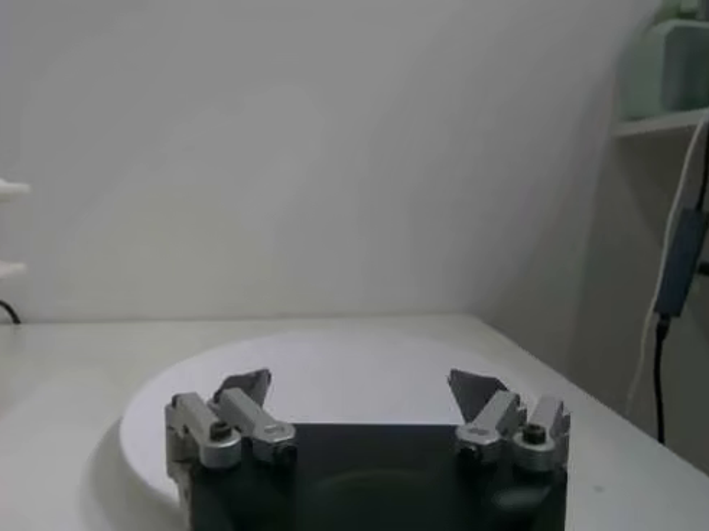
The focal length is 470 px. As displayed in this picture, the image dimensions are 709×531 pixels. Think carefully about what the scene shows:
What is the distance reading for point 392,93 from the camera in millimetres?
653

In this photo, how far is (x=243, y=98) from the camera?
2.054ft

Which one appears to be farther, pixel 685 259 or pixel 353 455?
pixel 685 259

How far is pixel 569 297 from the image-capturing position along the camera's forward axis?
752 mm

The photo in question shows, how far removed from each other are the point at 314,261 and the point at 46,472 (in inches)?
16.68

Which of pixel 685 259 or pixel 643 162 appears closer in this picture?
pixel 685 259

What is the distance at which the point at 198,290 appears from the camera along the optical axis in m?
0.66

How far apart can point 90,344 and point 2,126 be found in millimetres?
307

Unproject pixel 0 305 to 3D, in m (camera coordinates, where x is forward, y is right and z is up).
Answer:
(0.627, -0.486, -0.054)

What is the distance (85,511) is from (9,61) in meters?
0.58

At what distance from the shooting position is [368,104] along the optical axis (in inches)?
25.64

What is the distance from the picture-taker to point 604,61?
0.69m

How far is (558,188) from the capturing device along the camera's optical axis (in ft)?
2.35

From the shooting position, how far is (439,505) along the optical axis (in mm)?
126

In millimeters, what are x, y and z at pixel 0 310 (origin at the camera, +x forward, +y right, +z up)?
(629, -488, -63)

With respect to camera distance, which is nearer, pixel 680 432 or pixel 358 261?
pixel 358 261

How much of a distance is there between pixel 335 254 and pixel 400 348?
215 mm

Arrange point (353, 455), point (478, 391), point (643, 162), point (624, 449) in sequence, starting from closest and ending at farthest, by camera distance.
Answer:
point (353, 455)
point (478, 391)
point (624, 449)
point (643, 162)

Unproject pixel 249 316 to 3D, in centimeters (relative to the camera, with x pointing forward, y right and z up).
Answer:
(68.1, -15.4, -7.4)

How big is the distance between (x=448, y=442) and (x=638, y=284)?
743 millimetres

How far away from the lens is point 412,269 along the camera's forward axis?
705 mm

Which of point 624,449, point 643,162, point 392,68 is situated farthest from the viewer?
point 643,162
